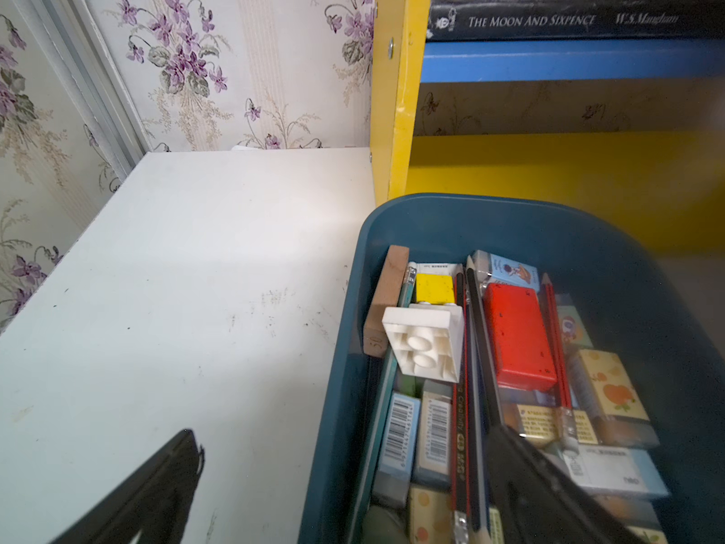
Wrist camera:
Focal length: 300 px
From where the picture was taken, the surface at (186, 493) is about 0.09 m away.
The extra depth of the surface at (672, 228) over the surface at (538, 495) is 0.21 m.
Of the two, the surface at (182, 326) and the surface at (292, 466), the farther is the surface at (182, 326).
